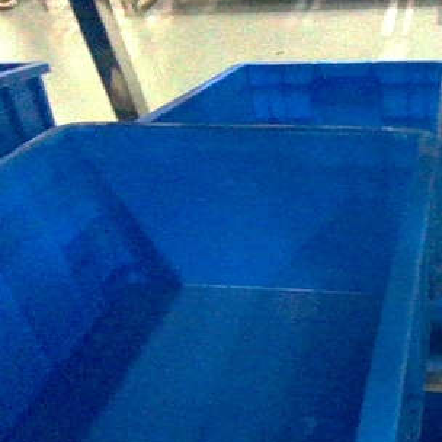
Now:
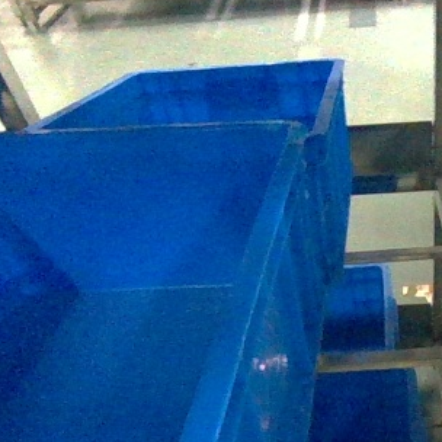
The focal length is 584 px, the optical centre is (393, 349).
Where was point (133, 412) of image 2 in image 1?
[235, 419]
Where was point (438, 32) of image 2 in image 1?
out of view
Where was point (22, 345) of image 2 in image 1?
[127, 336]
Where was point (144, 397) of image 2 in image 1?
[247, 404]
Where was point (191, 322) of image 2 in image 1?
[293, 327]
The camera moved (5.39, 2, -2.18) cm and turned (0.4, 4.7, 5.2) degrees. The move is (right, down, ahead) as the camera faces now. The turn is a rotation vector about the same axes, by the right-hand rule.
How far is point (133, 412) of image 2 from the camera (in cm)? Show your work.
In image 1: (235, 419)
Lens distortion: small
Corrected for the turn = (235, 419) rotated by (-0.4, -4.7, -5.2) degrees = (190, 442)
Shift in x = 190 - 133 = 57 px
Pixels from centre = 190 - 393 = -203 px
Depth = (focal length * move right - pixels from centre * move ahead) / shift = (584 * 5.39 - (-203) * (-2.18)) / 57 = (3147.76 - 442.54) / 57 = 2705.22 / 57 = 47.5 cm
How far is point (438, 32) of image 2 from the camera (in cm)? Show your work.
In image 1: out of view, so can't triangulate
Estimated depth ~ 82.5 cm
